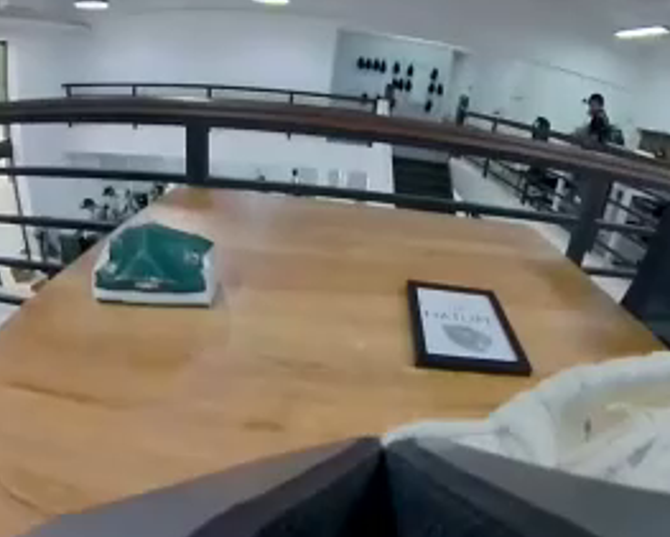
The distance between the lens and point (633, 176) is 1.03 m.
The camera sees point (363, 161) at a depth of 6.54 m.
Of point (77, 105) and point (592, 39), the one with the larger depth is point (592, 39).
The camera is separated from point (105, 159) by 6.46 m.
